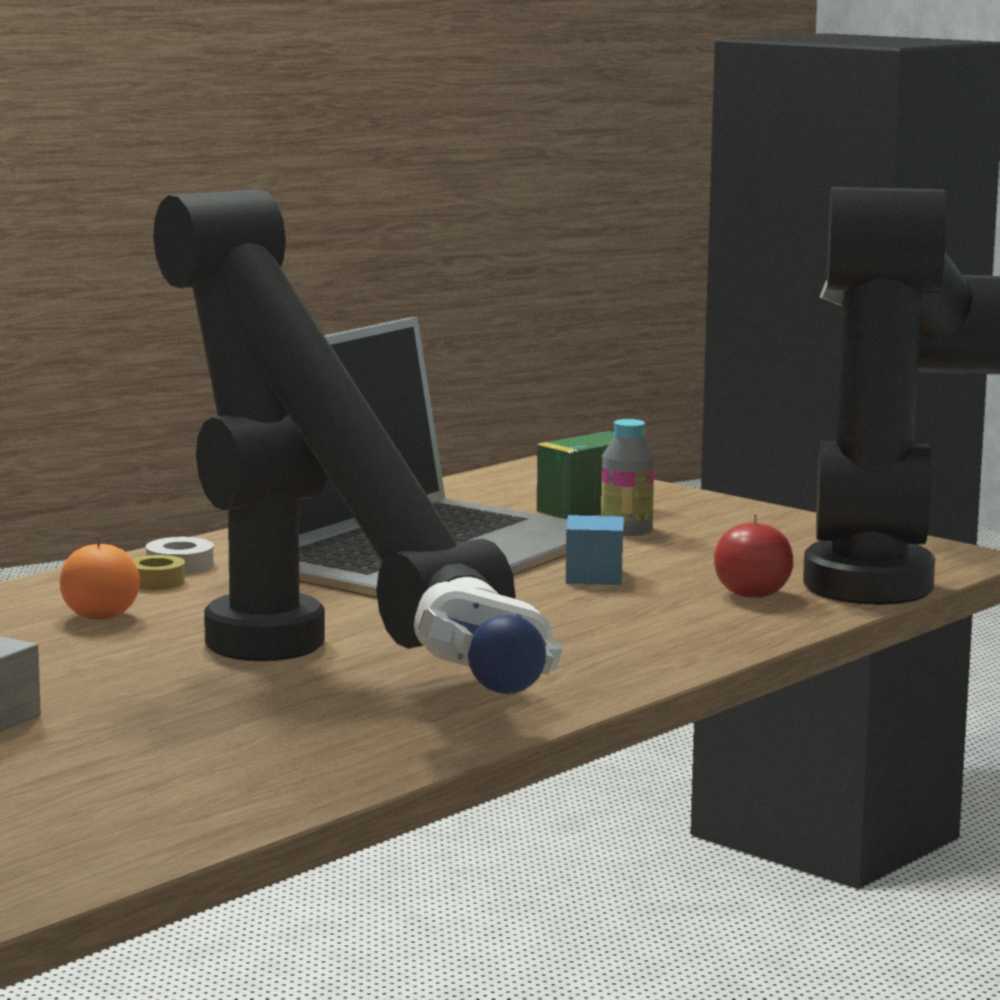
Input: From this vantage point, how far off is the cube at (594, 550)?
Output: about 2.22 metres
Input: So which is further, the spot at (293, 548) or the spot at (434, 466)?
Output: the spot at (434, 466)
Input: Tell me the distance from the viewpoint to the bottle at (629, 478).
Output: about 2.39 metres
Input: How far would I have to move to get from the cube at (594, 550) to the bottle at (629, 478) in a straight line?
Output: about 0.19 metres
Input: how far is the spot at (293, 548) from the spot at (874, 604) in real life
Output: about 0.54 metres
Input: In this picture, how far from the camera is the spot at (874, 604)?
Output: about 2.18 metres
